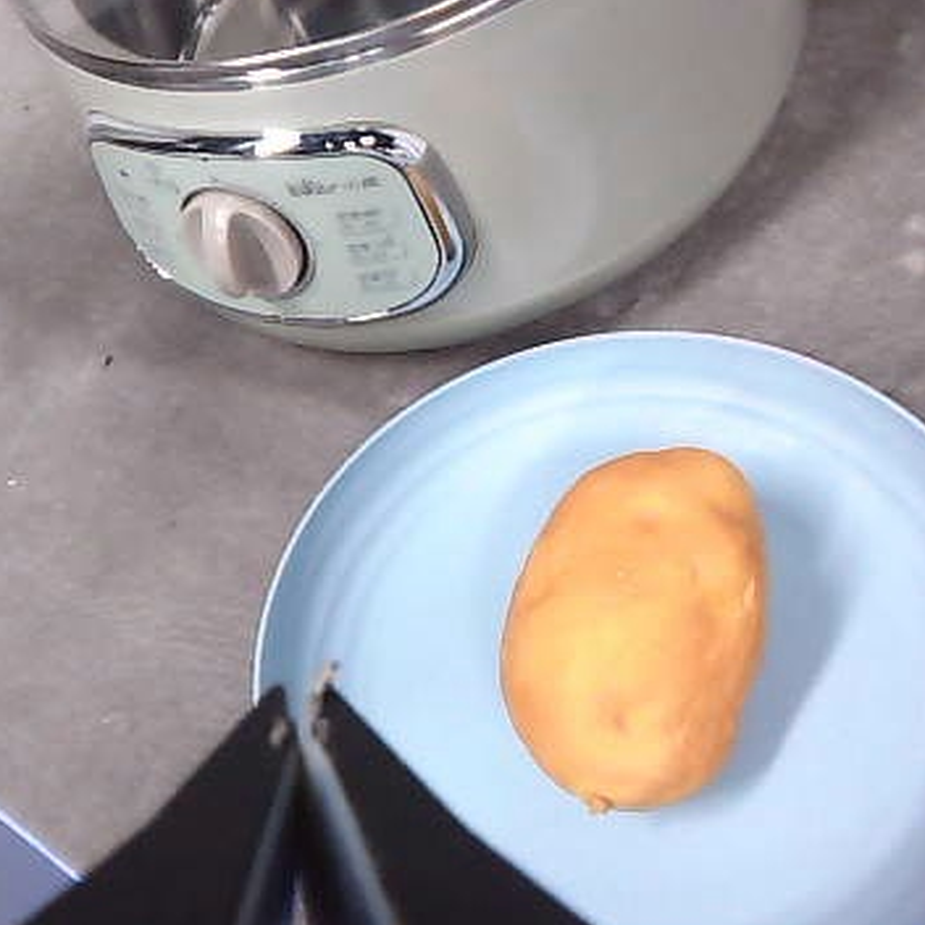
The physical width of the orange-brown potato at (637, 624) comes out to 63 mm.
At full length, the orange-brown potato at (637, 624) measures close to 90 mm.
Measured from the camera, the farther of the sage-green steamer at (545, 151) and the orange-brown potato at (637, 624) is the sage-green steamer.
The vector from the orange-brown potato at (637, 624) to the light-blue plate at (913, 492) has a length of 98 mm.
